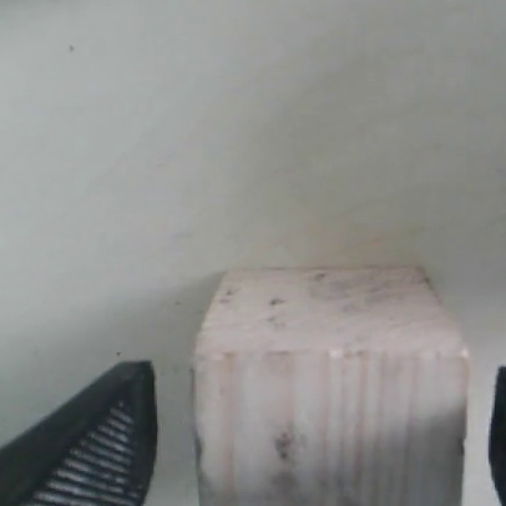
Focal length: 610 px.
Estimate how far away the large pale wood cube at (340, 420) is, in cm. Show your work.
Actual size ≈ 4.7 cm
Edge pixels: (196, 420), (465, 420)
Size in the image = 465 - 196 = 269 px
Distance = focal length · actual size / size in the image = 610 · 4.7 / 269 = 10.7 cm
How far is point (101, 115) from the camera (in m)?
0.138
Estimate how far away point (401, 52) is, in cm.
13.5
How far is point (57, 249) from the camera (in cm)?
14.7
